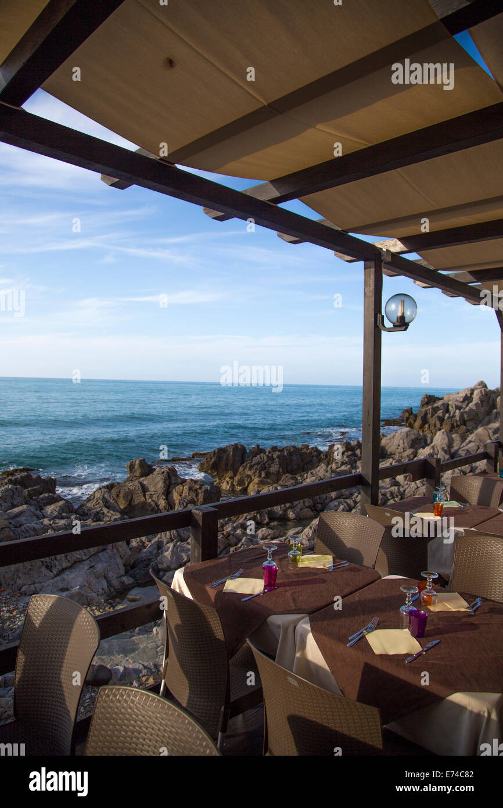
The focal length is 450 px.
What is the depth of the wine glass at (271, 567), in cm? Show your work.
Endpoints: (269, 543), (270, 590)
Real size ≈ 21.5 cm
Apparent size = √((270 - 269)² + (590 - 543)²) = 47 px
Depth = focal length · real size / apparent size = 450 · 21.5 / 47 = 205.9 cm
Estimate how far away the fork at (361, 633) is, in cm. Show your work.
Endpoints: (346, 645), (379, 620)
Real size ≈ 15.5 cm
Apparent size = √((379 - 346)² + (645 - 620)²) = 41 px
Depth = focal length · real size / apparent size = 450 · 15.5 / 41 = 170.1 cm
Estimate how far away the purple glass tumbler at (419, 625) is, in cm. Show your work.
Endpoints: (417, 609), (417, 638)
Real size ≈ 11.0 cm
Apparent size = 638 - 609 = 29 px
Depth = focal length · real size / apparent size = 450 · 11.0 / 29 = 170.7 cm
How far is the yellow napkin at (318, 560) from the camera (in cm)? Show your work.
Endpoints: (299, 560), (333, 562)
Real size ≈ 18.4 cm
Apparent size = √((333 - 299)² + (562 - 560)²) = 34 px
Depth = focal length · real size / apparent size = 450 · 18.4 / 34 = 243.5 cm
